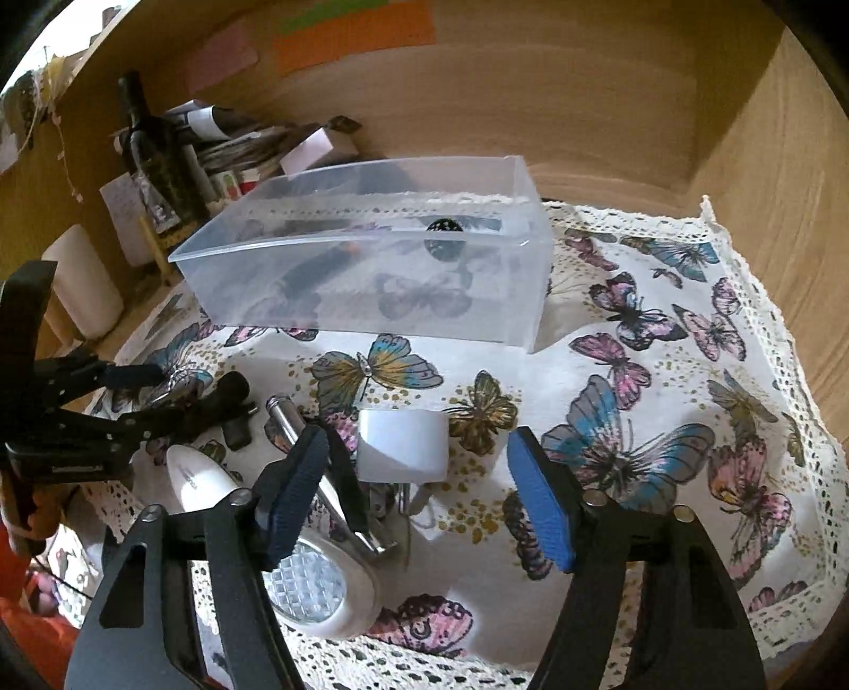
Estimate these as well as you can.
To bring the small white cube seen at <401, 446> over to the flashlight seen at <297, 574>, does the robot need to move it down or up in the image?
Down
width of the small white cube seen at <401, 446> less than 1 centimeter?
No
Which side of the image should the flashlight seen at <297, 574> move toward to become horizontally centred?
Right
